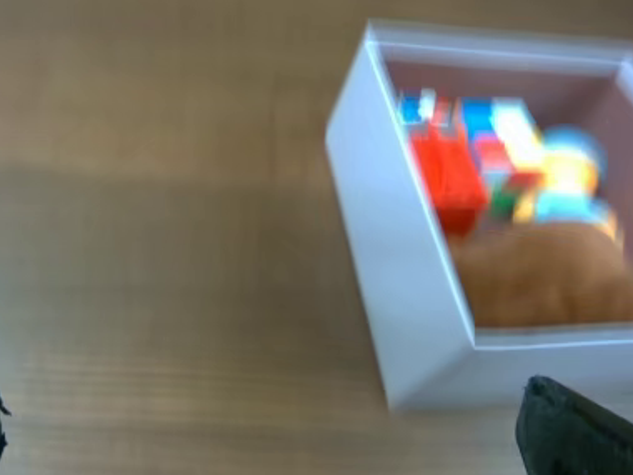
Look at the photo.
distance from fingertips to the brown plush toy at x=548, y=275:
0.22 metres
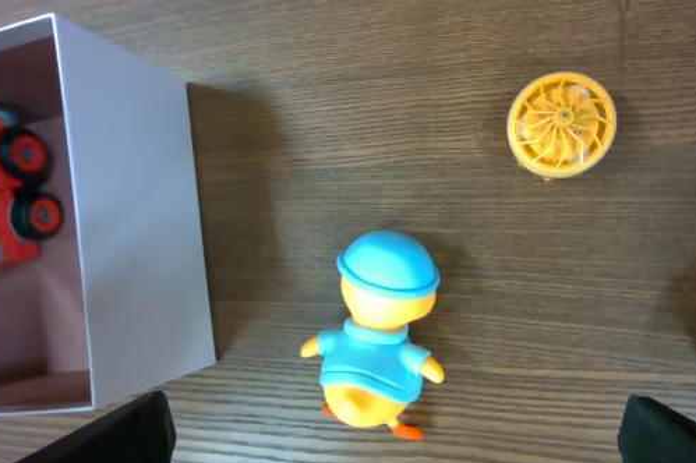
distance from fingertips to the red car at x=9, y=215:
0.33 metres
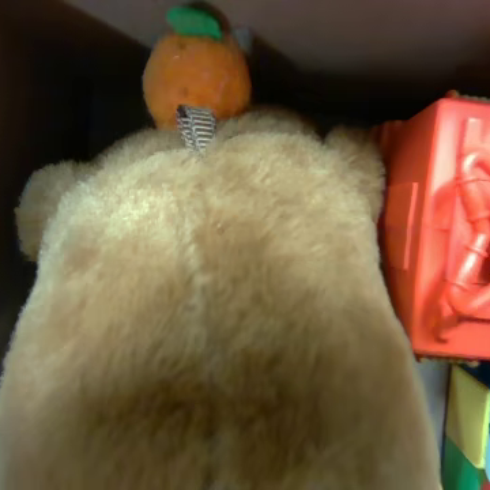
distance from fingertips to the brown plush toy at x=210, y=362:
0.04 metres
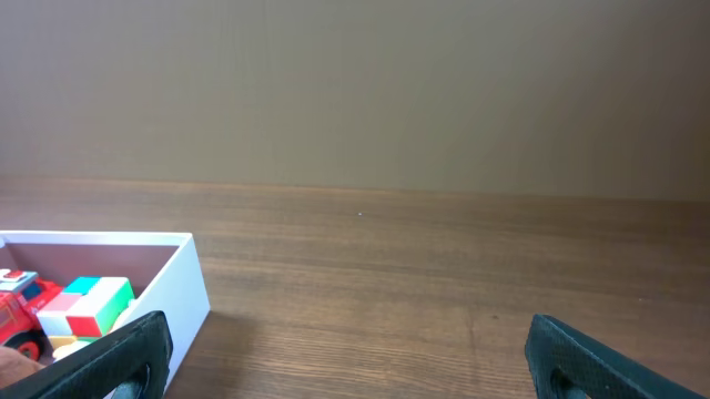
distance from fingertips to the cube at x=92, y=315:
0.30 metres
